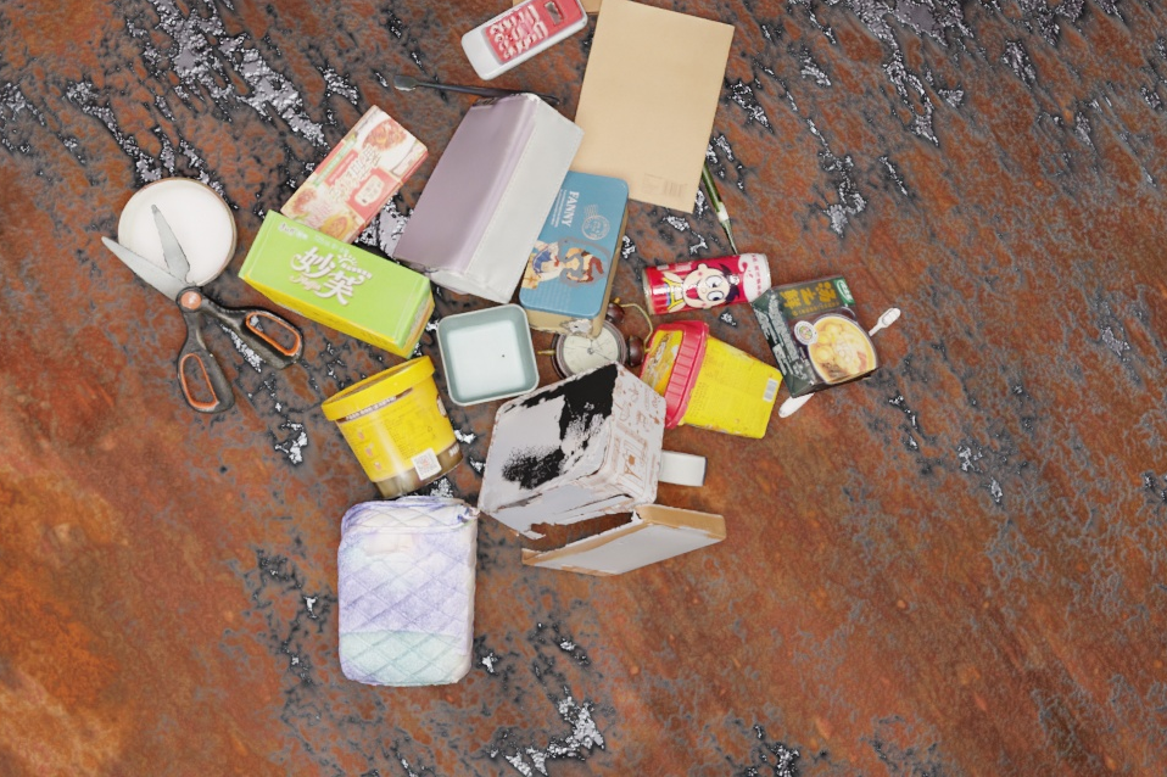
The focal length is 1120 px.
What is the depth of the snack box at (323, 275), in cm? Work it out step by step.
Edge pixels: (249, 248), (427, 324)
Actual span: about 18.8 cm
Span in pixels = sqrt((427 - 249)^2 + (324 - 248)^2) = 194 px
Depth = focal length * actual span / span in pixels = 1120 * 18.8 / 194 = 108.5 cm
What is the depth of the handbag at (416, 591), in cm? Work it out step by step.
Edge pixels: (407, 496), (407, 686)
Actual span: about 18.9 cm
Span in pixels = 686 - 496 = 190 px
Depth = focal length * actual span / span in pixels = 1120 * 18.9 / 190 = 111.4 cm
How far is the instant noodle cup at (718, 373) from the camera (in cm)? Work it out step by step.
Edge pixels: (639, 375), (781, 376)
Actual span: about 15.0 cm
Span in pixels = sqrt((781 - 639)^2 + (376 - 375)^2) = 142 px
Depth = focal length * actual span / span in pixels = 1120 * 15.0 / 142 = 118.3 cm
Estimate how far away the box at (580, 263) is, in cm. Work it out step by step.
Edge pixels: (592, 174), (554, 333)
Actual span: about 17.0 cm
Span in pixels = sqrt((592 - 554)^2 + (333 - 174)^2) = 163 px
Depth = focal length * actual span / span in pixels = 1120 * 17.0 / 163 = 116.8 cm
